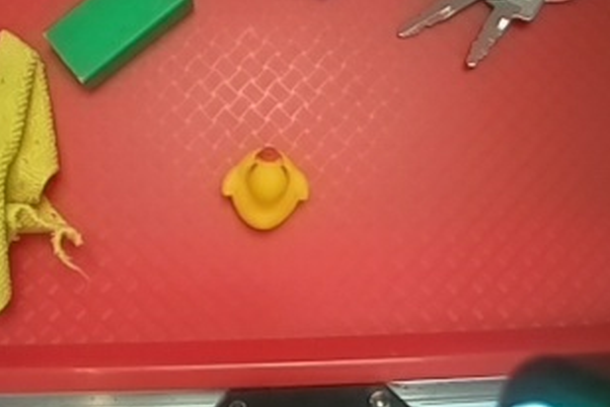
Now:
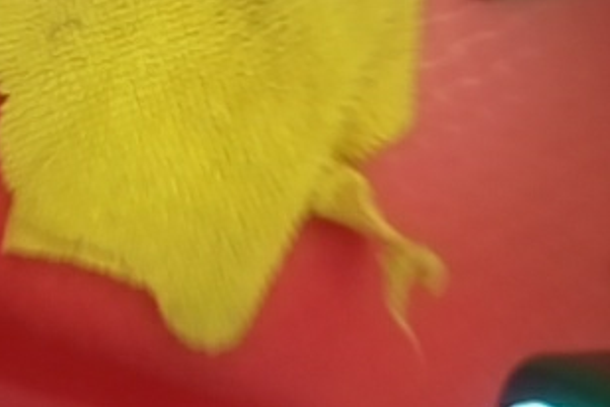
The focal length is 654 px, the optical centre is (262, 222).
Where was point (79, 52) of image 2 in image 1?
out of view
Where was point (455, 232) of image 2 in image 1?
[118, 214]
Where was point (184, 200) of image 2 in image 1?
out of view
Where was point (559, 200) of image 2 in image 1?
[169, 176]
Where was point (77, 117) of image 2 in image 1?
out of view
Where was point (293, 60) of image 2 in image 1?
out of view
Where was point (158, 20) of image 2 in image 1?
out of view
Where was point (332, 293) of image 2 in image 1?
[66, 270]
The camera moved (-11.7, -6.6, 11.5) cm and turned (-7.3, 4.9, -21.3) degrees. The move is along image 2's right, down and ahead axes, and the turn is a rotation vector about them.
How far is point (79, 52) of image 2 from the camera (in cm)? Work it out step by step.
Match in image 1: out of view, so can't triangulate
Depth by eye ~ 12.6 cm
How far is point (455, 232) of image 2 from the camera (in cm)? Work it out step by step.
Match in image 1: (118, 214)
Lens distortion: small
With the camera's turn undone = (118, 214) rotated by (7.3, -4.9, 21.3) degrees = (86, 66)
Shift in x = 86 - 455 = -369 px
Pixels from centre = 86 - 262 = -176 px
Depth = (focal length * move right - pixels from centre * move ahead) / shift = (654 * (-11.7) - (-176) * 11.5) / (-369) = (-7651.8 - (-2024)) / (-369) = -5627.8 / (-369) = 15.3 cm
